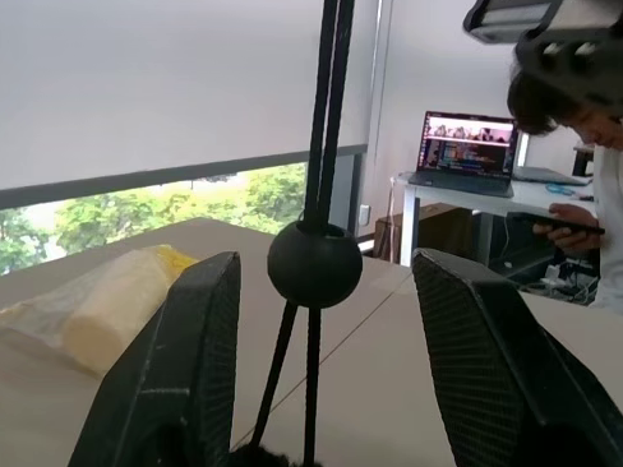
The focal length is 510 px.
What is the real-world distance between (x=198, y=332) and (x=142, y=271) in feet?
1.213

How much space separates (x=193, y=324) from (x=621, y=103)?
0.328 feet

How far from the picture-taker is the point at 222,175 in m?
1.116

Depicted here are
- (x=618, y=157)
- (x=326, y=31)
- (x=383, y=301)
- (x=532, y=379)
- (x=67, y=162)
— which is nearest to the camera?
(x=532, y=379)

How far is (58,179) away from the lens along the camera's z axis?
74.5 centimetres

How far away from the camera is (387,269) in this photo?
659 mm

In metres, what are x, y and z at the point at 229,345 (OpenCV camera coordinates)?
(-0.015, 0.020, 0.092)

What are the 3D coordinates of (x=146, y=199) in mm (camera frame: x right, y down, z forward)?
(-310, -63, 929)

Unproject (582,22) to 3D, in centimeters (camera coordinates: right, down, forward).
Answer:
(5.6, -4.4, 10.7)

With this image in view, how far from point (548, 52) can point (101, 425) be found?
0.117 meters

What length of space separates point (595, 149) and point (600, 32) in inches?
41.30

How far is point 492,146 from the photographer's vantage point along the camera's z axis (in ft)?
4.448

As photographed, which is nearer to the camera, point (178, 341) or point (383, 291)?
point (178, 341)

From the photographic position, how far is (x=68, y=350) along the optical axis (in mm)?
358

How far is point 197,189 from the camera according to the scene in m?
1.053

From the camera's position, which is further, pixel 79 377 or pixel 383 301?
pixel 383 301

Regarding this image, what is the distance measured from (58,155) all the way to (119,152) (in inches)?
4.29

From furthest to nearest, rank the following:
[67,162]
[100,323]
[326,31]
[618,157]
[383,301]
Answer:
1. [618,157]
2. [67,162]
3. [383,301]
4. [100,323]
5. [326,31]

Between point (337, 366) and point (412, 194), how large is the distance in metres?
0.993

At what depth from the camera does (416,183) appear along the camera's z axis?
4.394 feet

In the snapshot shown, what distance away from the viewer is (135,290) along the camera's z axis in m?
0.395

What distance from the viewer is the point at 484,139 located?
1360 mm

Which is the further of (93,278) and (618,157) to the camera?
(618,157)
